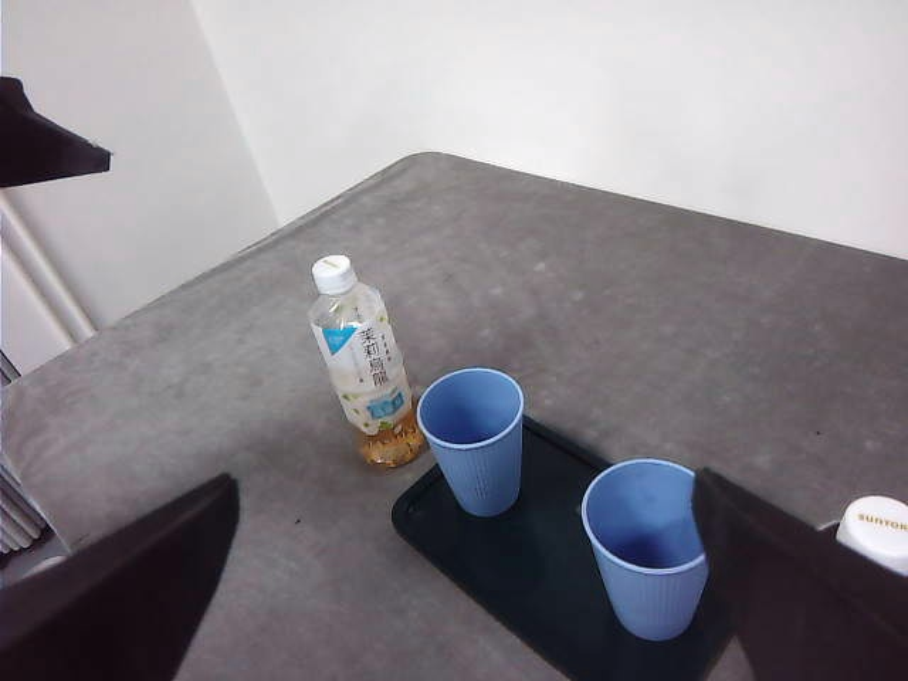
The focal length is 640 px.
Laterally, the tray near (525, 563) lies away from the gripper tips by 46 mm to the right.
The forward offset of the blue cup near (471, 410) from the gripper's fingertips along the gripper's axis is 370 mm.
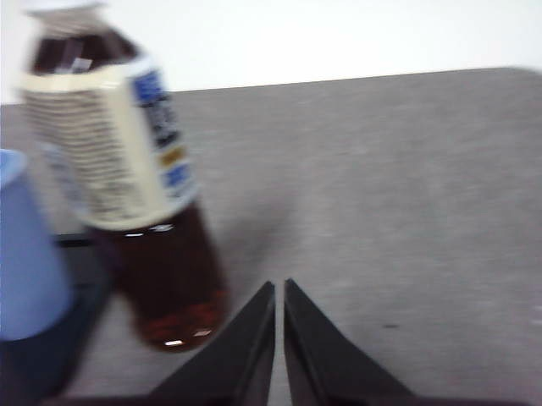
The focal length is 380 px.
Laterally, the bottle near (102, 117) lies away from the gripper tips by 72 mm to the left.
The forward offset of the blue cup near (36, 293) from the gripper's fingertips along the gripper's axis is 103 mm.
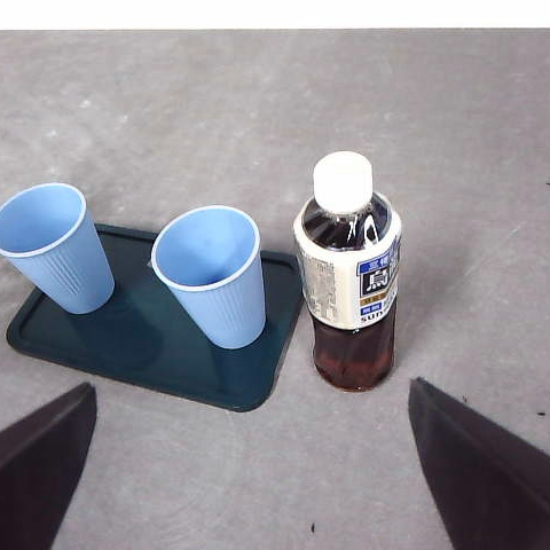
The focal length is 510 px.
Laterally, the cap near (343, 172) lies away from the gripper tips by 47 mm to the right.
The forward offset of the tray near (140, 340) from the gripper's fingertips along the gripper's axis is 313 mm.
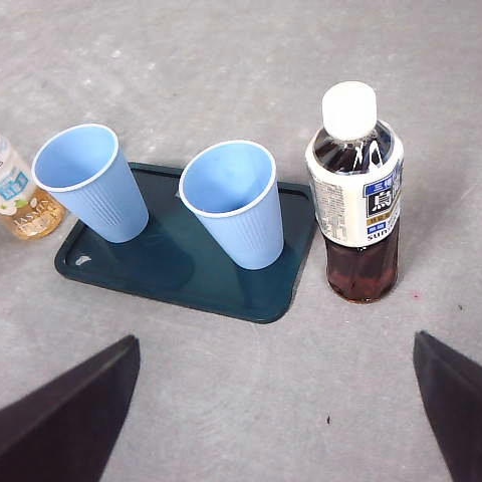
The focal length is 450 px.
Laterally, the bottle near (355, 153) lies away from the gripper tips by 47 mm to the right.
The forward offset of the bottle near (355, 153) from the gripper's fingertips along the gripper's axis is 167 mm.
